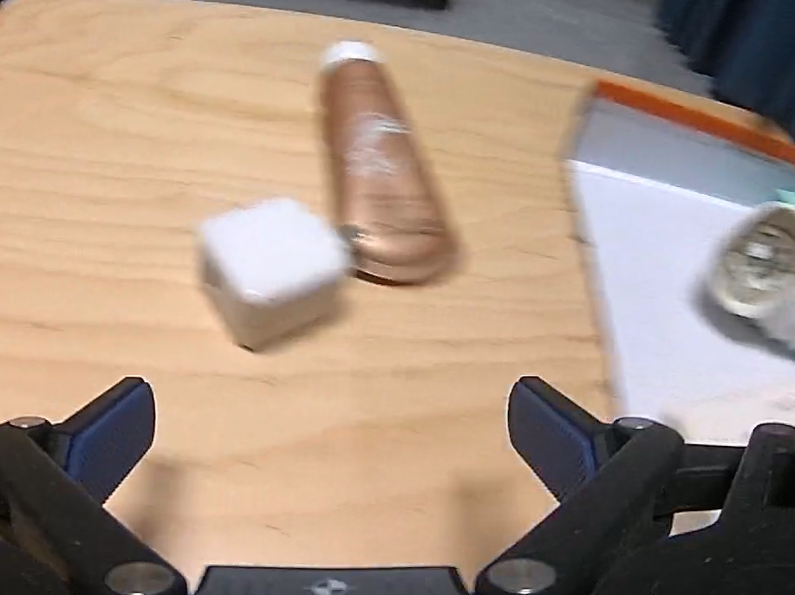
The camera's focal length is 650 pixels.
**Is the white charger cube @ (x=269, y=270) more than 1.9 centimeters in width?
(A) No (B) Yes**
B

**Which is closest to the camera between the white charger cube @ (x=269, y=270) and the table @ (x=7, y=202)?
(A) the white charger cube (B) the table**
A

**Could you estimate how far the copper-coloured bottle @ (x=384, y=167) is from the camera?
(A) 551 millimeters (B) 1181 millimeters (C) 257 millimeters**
C

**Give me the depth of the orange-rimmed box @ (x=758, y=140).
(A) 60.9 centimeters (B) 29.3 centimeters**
B

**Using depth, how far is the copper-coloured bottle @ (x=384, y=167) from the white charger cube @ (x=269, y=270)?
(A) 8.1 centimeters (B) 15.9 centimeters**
A

